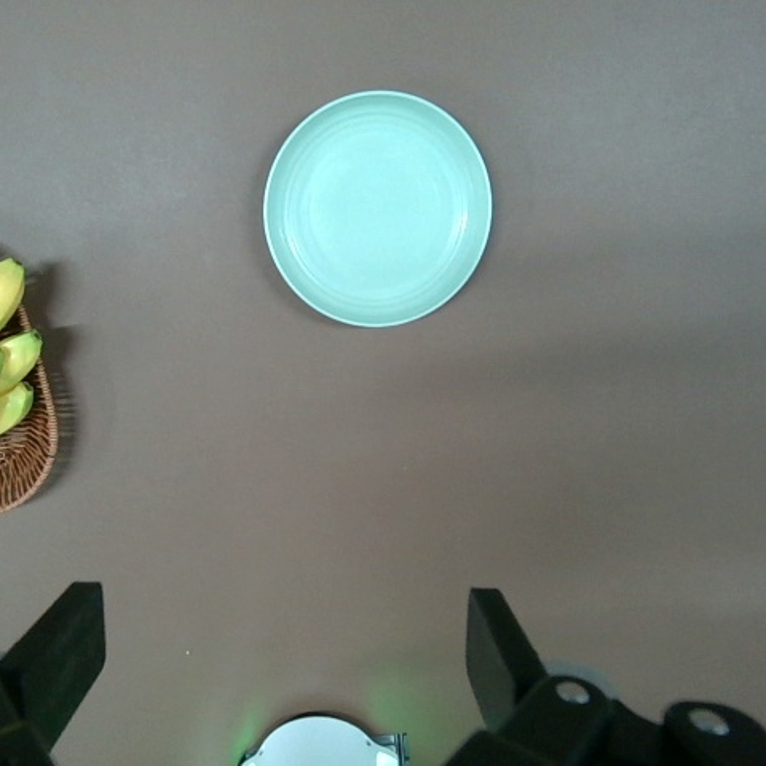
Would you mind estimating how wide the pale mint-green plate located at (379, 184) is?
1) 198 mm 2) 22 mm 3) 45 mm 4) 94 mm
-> 1) 198 mm
